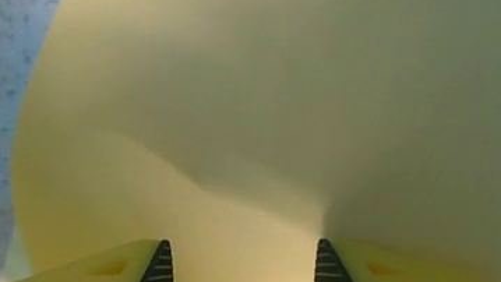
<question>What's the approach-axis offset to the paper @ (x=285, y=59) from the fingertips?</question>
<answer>11mm</answer>
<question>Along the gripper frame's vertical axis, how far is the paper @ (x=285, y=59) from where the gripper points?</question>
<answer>Up by 34mm</answer>
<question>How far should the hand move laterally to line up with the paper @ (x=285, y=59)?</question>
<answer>Right by 6mm</answer>
